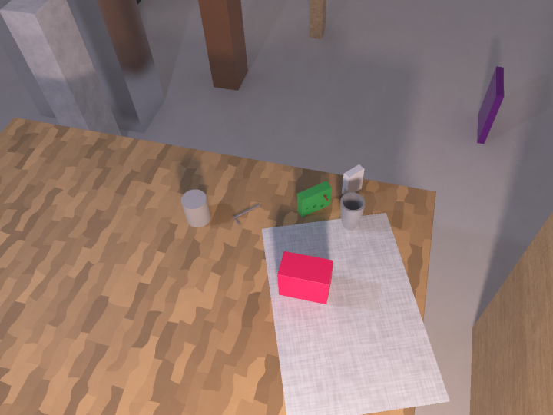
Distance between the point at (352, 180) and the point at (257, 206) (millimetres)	230
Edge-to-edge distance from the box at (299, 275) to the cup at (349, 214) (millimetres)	128
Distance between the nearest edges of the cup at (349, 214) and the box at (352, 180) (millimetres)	54
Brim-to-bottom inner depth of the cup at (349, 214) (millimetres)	79
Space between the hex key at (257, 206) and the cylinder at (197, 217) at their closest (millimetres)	52
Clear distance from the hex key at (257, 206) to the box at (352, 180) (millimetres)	200
